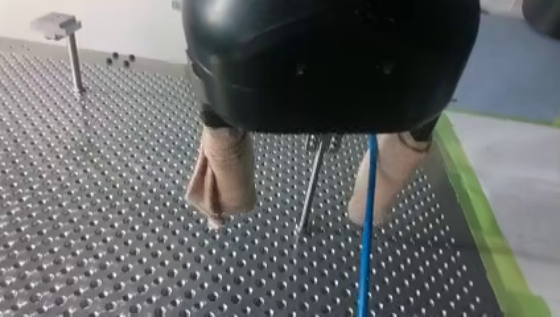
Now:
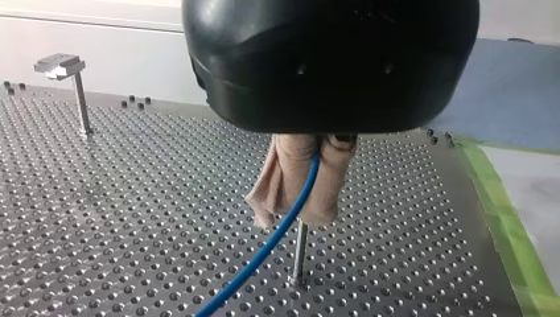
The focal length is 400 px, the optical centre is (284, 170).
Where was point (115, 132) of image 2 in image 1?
[108, 91]
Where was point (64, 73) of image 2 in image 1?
[62, 33]
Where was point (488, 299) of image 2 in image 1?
[453, 240]
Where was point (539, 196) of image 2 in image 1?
[491, 156]
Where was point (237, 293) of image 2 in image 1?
[255, 240]
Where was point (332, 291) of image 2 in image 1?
[331, 237]
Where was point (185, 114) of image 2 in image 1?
[172, 73]
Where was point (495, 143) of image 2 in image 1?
[455, 108]
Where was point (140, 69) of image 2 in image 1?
[107, 19]
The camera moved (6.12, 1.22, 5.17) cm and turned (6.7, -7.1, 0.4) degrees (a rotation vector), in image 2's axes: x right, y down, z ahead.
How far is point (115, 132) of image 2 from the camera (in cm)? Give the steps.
Same point in image 1: (108, 91)
Lens distortion: small
With the camera's turn undone = (108, 91) rotated by (-6.7, 7.1, -0.4) degrees = (166, 142)
Parallax in x = 166 - 115 = 51 px
Pixels from centre = 166 - 284 = -118 px
Depth = (focal length * move right - pixels from centre * move ahead) / parallax = (400 * 6.12 - (-118) * 5.17) / 51 = (2448 - (-610.06)) / 51 = 3058.06 / 51 = 60.0 cm
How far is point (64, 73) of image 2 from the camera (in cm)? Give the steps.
Same point in image 1: (62, 33)
Lens distortion: small
With the camera's turn undone = (62, 33) rotated by (-6.7, 7.1, -0.4) degrees = (128, 91)
Parallax in x = 128 - 64 = 64 px
Pixels from centre = 128 - 284 = -156 px
Depth = (focal length * move right - pixels from centre * move ahead) / parallax = (400 * 6.12 - (-156) * 5.17) / 64 = (2448 - (-806.52)) / 64 = 3254.52 / 64 = 50.9 cm
